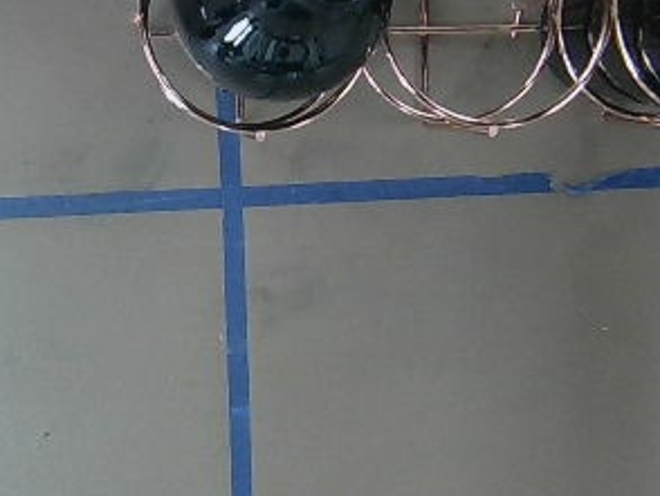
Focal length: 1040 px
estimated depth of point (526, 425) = 518 mm
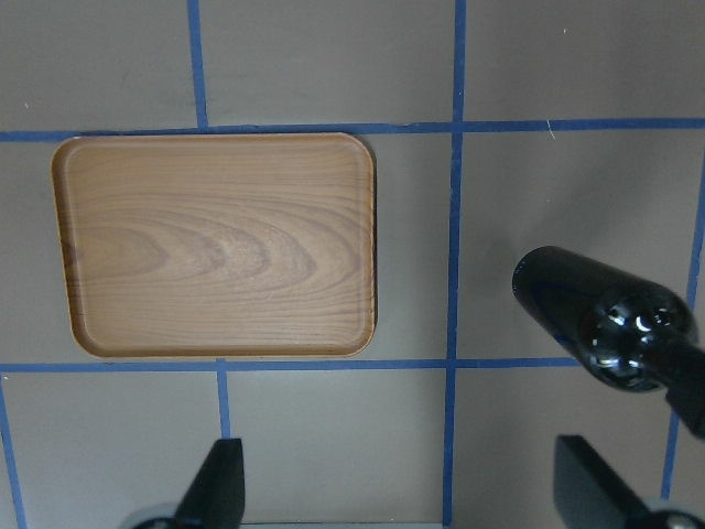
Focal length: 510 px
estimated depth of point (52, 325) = 527 mm
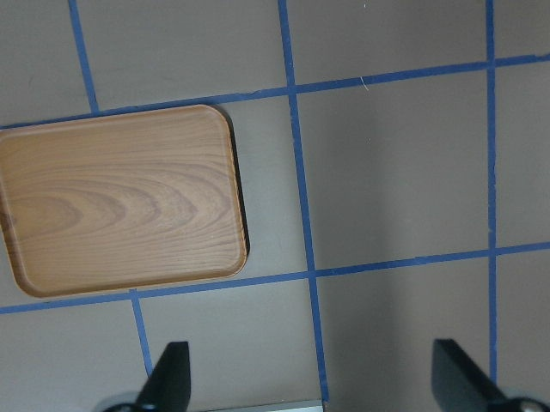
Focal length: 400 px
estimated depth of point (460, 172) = 505 mm
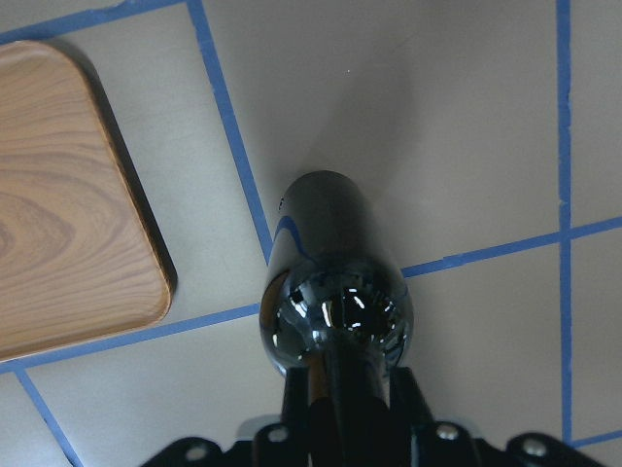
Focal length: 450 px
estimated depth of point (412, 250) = 381 mm
